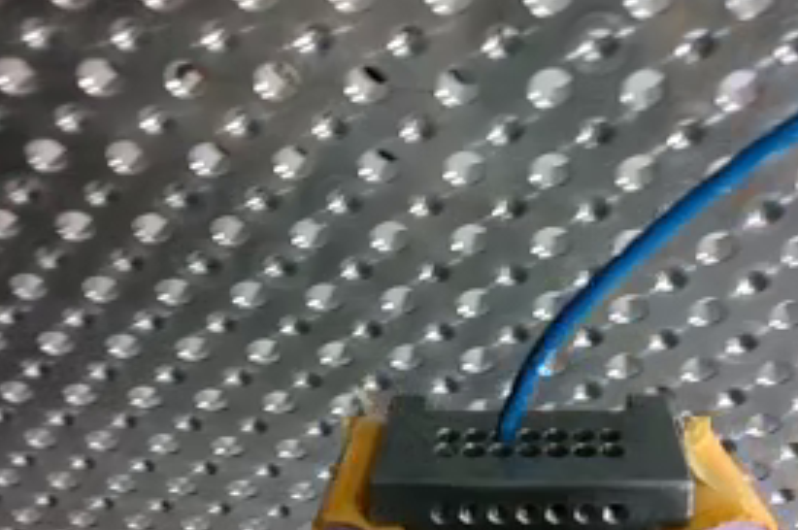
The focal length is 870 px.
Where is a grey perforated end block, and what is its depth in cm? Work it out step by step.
Location: (589, 476)
Edges: (377, 465), (685, 465)
Apparent span = 685 - 377 = 308 px
True span ~ 4.0 cm
Distance = focal length * true span / apparent span = 870 * 4.0 / 308 = 11.3 cm
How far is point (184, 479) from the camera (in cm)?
28.7
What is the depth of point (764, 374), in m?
0.24
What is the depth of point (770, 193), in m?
0.20
